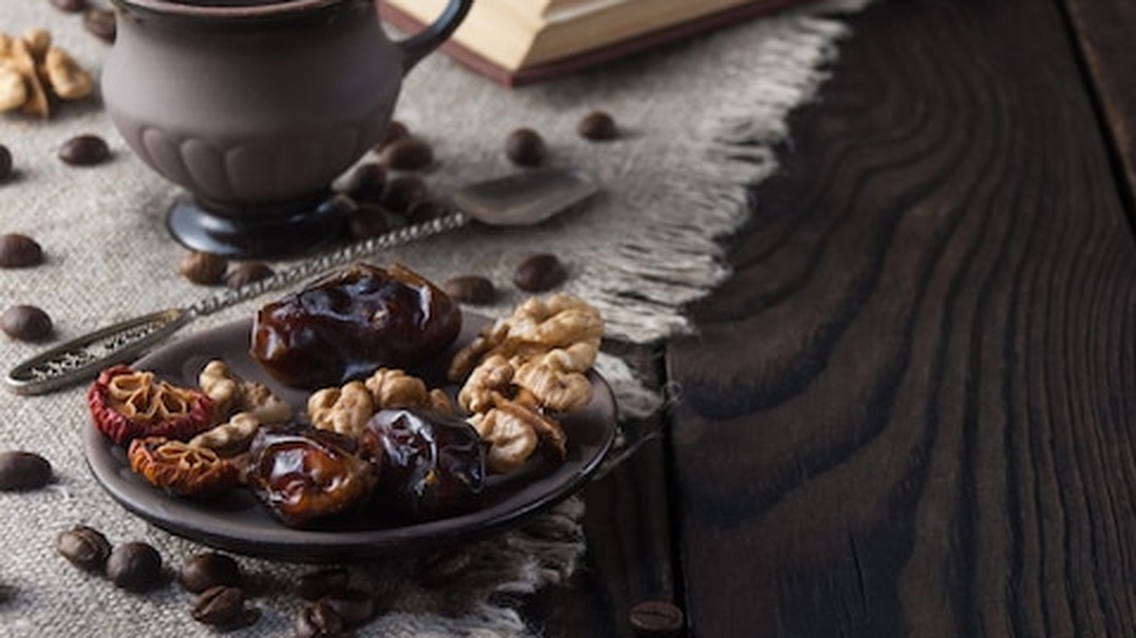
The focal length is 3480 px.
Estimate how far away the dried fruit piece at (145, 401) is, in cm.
77.0
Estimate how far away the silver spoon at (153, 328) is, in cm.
88.1
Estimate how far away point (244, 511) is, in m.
0.748
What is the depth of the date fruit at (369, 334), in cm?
79.8
